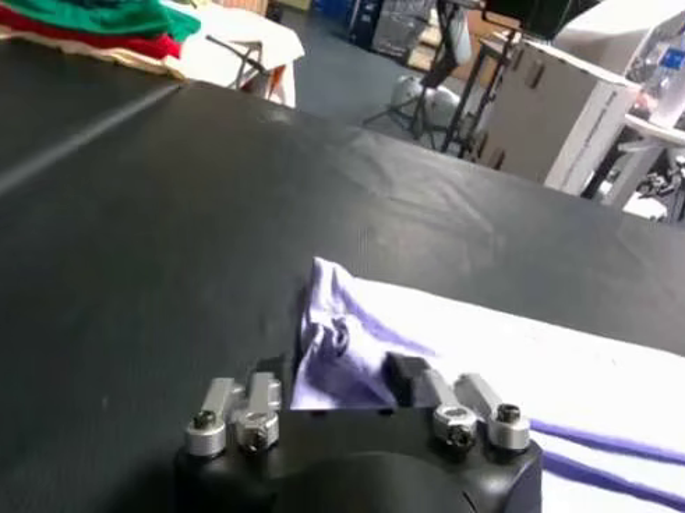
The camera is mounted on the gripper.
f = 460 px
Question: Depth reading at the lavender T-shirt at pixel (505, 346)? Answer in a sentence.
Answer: The depth is 278 mm.

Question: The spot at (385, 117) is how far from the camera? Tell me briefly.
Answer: Approximately 3513 mm.

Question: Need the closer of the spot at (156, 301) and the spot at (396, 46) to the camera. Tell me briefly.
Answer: The spot at (156, 301), by the look of it.

